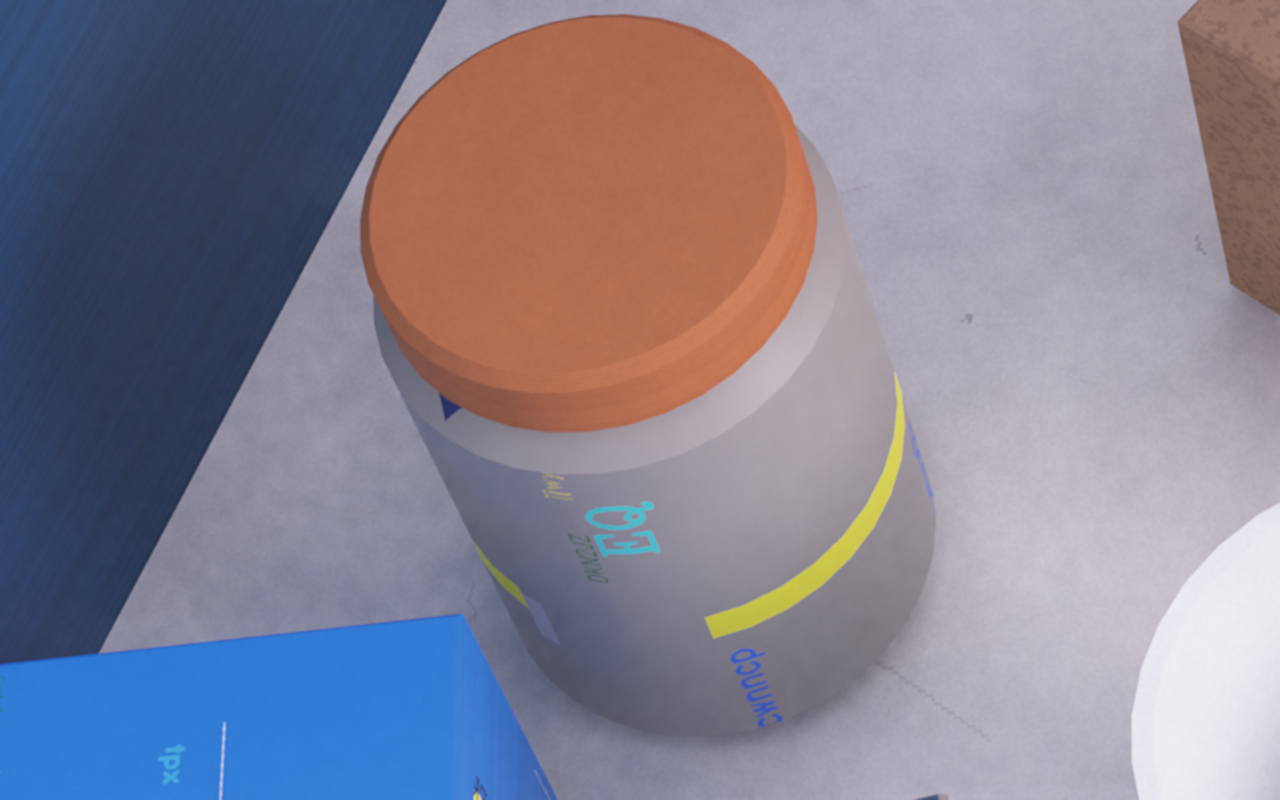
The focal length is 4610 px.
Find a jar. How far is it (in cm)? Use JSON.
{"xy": [650, 372], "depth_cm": 65.5}
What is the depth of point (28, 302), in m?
0.730
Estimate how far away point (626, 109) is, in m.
0.678
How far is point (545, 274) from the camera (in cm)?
66.6
